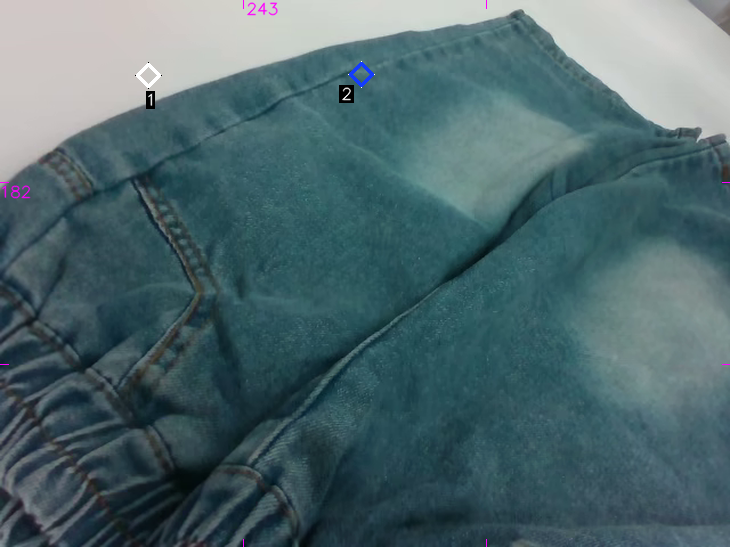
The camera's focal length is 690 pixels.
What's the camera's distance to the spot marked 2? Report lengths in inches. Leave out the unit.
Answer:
15.2
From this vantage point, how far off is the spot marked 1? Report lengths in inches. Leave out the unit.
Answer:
13.5
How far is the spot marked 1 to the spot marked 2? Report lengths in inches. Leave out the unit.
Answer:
4.5
